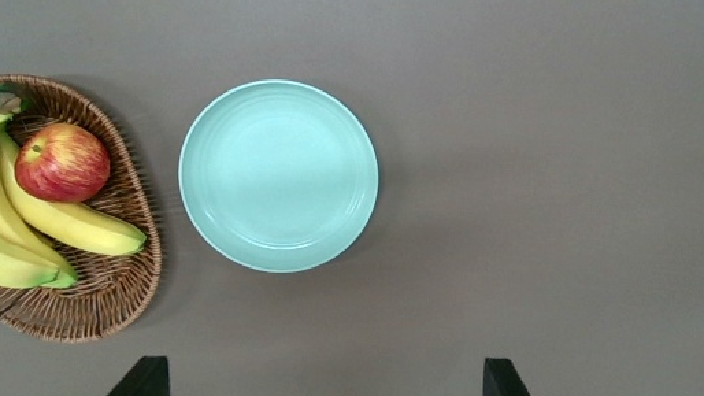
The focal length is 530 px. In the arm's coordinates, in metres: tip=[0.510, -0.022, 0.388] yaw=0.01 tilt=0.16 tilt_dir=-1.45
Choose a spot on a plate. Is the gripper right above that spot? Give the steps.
Plate: pixel (277, 166)
Where the gripper would land: (343, 138)
Offset right in the image ≈ -0.069 m
Offset up in the image ≈ -0.029 m
Image right, in the arm's axes = (cos(yaw), sin(yaw)) = (cos(0.01), sin(0.01)) = (1.000, 0.010)
Image up, in the arm's axes = (-sin(yaw), cos(yaw)) = (-0.010, 1.000)
Move = offset right × image right + offset up × image up = -0.069 × (1.000, 0.010) + (-0.029) × (-0.010, 1.000) = (-0.069, -0.030) m
Goal = tip + move = (0.510, -0.022) + (-0.069, -0.030) = (0.441, -0.052) m
Distance to move = √((-0.069)² + (-0.030)²) = 0.075 m
Lined up (within 0.02 m)? 0.075 ≥ 0.02, so no
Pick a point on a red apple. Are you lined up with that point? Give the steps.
Red apple: pixel (63, 163)
Where the gripper would land: (343, 138)
Offset right in the image ≈ -0.248 m
Offset up in the image ≈ -0.004 m
Image right, in the arm's axes = (cos(yaw), sin(yaw)) = (cos(0.01), sin(0.01)) = (1.000, 0.010)
Image up, in the arm's axes = (-sin(yaw), cos(yaw)) = (-0.010, 1.000)
Move = offset right × image right + offset up × image up = -0.248 × (1.000, 0.010) + (-0.004) × (-0.010, 1.000) = (-0.248, -0.006) m
Goal = tip + move = (0.510, -0.022) + (-0.248, -0.006) = (0.262, -0.028) m
Distance to move = √((-0.248)² + (-0.006)²) = 0.248 m
Lined up (within 0.02 m)? 0.248 ≥ 0.02, so no
